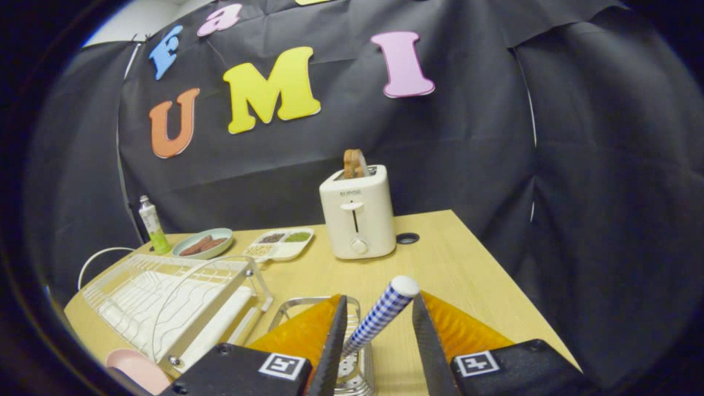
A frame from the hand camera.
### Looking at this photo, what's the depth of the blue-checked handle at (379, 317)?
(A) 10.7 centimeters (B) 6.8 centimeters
(A)

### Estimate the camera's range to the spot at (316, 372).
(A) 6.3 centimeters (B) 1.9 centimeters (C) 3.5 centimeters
(A)

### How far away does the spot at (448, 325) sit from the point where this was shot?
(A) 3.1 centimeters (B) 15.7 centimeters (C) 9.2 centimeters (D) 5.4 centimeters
(C)

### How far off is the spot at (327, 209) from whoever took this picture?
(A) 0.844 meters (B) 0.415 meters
(B)

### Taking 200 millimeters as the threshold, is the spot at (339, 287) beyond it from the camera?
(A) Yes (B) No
(A)

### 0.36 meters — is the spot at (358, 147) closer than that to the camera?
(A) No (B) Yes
(A)

